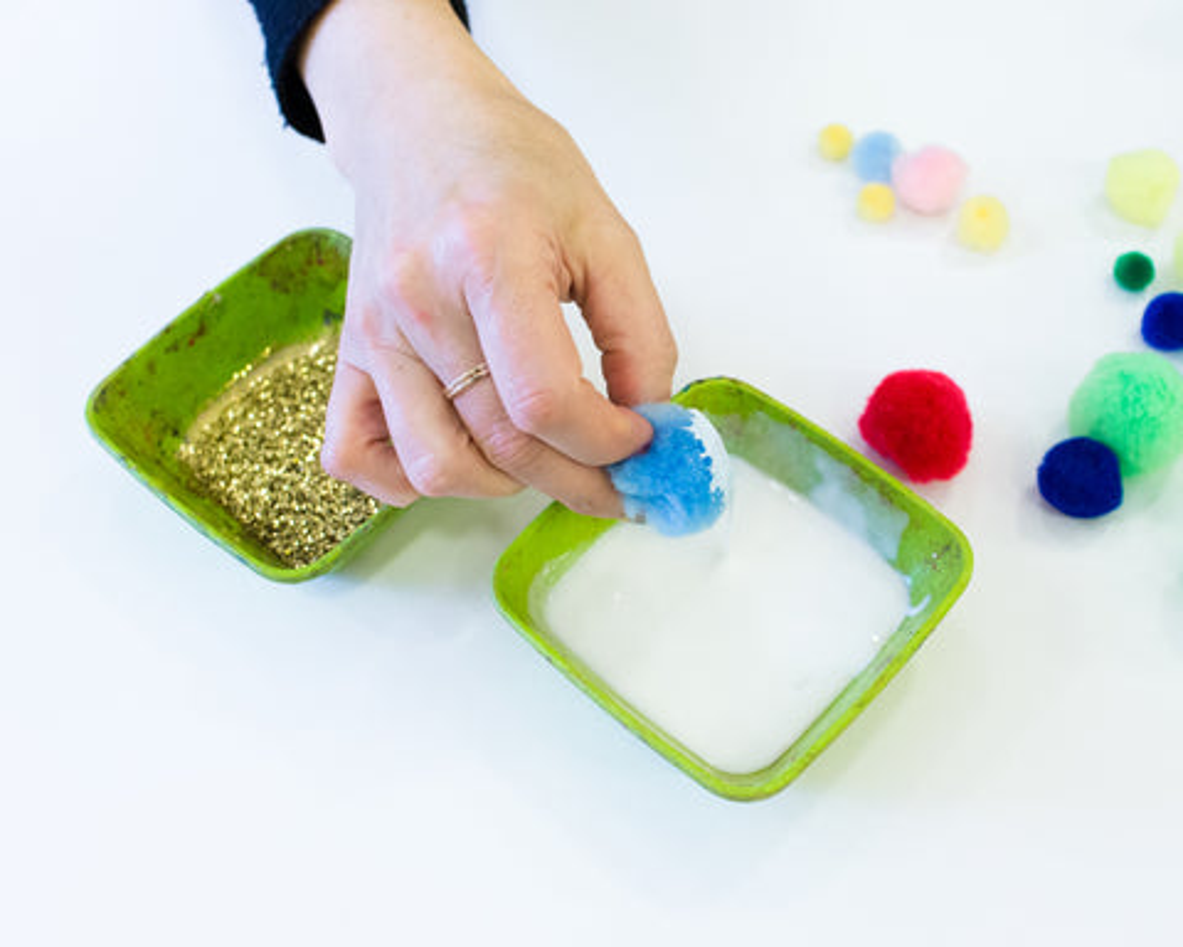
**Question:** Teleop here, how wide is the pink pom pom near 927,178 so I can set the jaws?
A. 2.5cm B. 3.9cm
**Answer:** A

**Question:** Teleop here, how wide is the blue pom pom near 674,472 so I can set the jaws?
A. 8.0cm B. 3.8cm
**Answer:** B

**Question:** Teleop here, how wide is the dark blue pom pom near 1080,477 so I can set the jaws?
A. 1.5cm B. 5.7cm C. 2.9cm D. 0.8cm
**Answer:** C

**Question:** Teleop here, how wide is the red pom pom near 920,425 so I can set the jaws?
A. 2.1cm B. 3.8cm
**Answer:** B

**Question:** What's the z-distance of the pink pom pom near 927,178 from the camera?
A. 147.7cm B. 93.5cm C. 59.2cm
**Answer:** C

